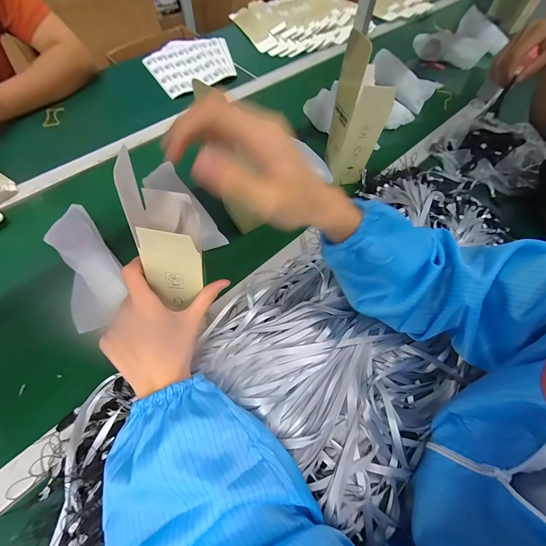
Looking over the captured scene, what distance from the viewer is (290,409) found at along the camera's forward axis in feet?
1.00

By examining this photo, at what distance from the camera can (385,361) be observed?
0.35 metres

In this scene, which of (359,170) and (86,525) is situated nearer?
(86,525)

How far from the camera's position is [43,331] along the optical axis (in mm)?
459

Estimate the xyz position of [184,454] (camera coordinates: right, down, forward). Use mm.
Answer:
(-69, 142, 203)

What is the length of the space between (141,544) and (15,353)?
1.312 feet

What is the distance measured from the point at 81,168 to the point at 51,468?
20.80 inches

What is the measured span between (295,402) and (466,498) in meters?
0.19

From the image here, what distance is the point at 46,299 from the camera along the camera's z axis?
0.48m

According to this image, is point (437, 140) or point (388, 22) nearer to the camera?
point (437, 140)

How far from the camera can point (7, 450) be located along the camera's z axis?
35.6 centimetres

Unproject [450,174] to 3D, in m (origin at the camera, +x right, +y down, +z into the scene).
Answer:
(0.394, -0.219, 0.577)

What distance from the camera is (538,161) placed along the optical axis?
54.0 cm

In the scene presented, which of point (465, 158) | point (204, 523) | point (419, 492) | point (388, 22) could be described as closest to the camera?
point (204, 523)

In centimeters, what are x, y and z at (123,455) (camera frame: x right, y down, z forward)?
(-12.9, 15.7, 22.3)

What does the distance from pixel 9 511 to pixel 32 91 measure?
81.0cm

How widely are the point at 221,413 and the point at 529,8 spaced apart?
1.81 meters

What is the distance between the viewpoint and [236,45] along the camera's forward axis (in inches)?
36.76

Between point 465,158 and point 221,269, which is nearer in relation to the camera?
point 221,269

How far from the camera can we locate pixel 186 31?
1.31 metres

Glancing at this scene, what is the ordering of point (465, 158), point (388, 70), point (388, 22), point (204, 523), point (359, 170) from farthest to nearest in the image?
point (388, 22), point (388, 70), point (465, 158), point (359, 170), point (204, 523)

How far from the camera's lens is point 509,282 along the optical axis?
0.27m

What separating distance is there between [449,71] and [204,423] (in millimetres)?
1245
